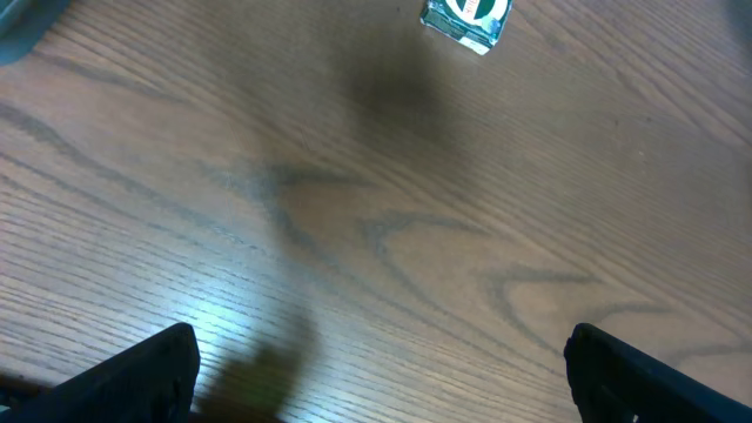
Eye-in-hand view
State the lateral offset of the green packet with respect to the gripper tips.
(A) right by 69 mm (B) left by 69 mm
A
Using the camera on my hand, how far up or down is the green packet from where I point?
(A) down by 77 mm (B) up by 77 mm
B
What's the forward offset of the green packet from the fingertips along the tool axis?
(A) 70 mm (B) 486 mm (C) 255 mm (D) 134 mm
C
